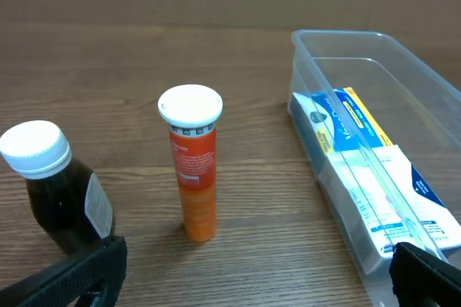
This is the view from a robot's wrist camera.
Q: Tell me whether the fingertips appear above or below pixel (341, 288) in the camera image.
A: The fingertips appear above pixel (341, 288) in the camera image.
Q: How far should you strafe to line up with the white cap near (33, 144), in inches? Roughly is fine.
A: About 5in to the left, I think.
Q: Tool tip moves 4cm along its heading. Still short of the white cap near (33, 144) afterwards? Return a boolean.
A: true
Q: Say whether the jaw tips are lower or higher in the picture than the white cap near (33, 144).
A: In the picture, the jaw tips appear lower than the white cap near (33, 144).
